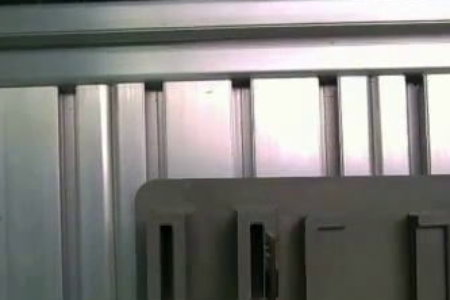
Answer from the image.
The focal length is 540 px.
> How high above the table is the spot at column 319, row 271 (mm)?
15
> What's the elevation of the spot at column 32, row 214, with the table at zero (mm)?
0
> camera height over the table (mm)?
241
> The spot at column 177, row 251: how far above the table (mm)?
27
